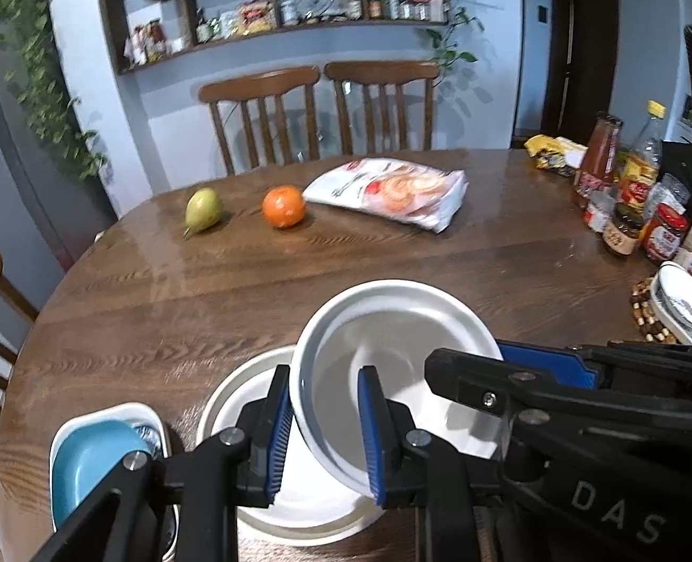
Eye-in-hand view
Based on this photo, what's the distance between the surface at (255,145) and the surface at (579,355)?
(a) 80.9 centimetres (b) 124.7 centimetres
b
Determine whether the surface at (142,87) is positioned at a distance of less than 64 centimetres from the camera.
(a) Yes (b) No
b
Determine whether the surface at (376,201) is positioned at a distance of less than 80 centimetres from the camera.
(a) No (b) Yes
b
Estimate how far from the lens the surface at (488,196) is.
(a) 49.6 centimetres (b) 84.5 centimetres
a
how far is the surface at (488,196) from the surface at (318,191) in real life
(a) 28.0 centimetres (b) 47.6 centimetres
a
